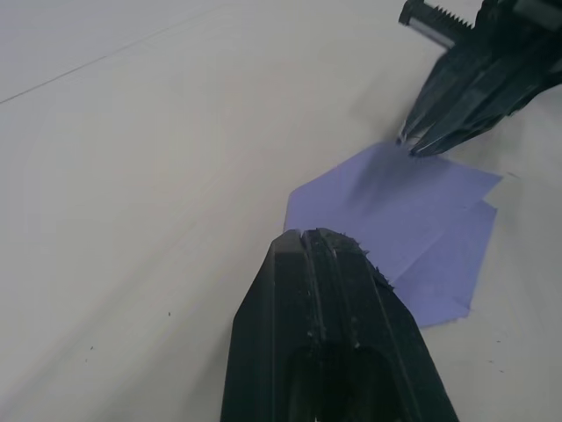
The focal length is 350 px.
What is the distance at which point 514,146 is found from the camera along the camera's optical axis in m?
0.23

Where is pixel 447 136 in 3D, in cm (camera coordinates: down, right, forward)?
(-2.9, 6.6, 13.7)

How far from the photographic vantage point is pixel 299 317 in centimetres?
6.1

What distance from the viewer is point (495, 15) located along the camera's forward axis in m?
0.14

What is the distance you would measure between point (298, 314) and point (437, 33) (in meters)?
0.17

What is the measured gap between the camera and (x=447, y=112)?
0.14 meters

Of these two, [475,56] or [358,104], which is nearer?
[475,56]

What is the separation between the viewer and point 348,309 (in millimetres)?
61

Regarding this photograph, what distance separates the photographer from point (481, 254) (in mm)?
172

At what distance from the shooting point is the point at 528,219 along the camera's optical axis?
0.622ft

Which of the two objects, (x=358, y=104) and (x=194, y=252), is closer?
(x=194, y=252)

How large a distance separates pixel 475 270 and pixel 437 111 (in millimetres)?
81

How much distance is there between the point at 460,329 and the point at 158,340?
5.15 inches

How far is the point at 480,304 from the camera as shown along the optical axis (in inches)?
6.20

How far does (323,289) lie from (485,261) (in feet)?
0.46

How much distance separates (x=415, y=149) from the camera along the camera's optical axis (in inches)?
5.48

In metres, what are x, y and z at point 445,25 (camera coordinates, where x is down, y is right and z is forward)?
(-0.088, 0.079, 0.163)

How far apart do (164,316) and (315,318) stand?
0.365 feet

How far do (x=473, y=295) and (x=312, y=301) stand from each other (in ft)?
0.43

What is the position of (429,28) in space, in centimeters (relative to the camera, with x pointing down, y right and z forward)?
(-9.1, 7.4, 17.1)
